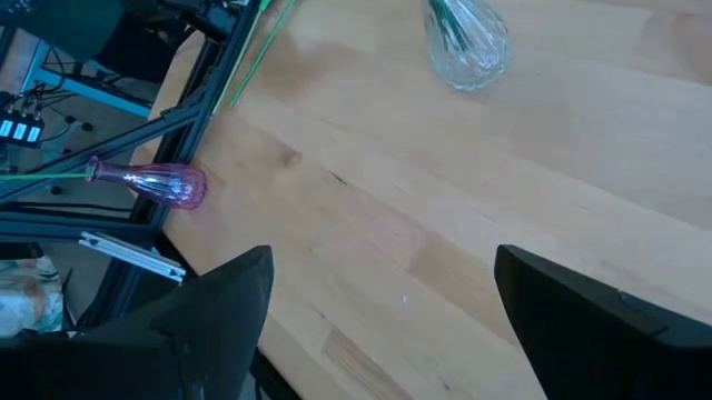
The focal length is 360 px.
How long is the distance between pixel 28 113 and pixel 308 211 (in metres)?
1.808

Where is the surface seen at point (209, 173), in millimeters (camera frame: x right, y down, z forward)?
(-229, -39, 571)

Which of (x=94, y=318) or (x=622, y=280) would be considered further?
(x=94, y=318)

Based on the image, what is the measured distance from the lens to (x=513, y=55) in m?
0.330

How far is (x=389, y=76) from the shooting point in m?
0.405

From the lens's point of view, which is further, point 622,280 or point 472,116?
point 472,116

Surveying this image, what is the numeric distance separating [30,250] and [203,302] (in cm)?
382.0

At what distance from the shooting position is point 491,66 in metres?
0.327

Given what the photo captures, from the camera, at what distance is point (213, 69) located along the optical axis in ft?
1.854

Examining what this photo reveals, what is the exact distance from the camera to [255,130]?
0.525 m

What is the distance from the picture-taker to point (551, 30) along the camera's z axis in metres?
0.315

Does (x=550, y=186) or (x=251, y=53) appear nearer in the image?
(x=550, y=186)

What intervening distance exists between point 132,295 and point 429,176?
0.569m

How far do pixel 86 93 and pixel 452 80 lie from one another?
6.184ft

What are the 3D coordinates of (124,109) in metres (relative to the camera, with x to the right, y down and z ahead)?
(-1.141, -0.440, 1.778)

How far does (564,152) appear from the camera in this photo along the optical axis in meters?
0.295

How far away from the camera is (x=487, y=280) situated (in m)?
0.314
